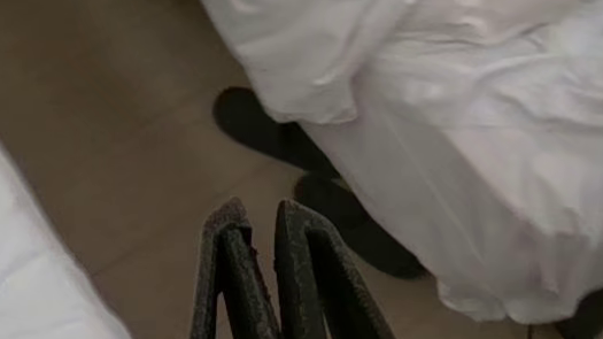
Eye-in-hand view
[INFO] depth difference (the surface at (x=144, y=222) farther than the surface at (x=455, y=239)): 0.35 m
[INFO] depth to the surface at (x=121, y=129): 1.37 m
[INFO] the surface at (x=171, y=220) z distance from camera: 1.31 m
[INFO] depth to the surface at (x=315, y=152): 1.39 m
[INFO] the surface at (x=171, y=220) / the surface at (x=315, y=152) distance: 0.29 m
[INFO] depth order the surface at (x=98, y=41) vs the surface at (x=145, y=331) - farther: the surface at (x=98, y=41)
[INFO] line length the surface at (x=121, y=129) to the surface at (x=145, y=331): 0.39 m
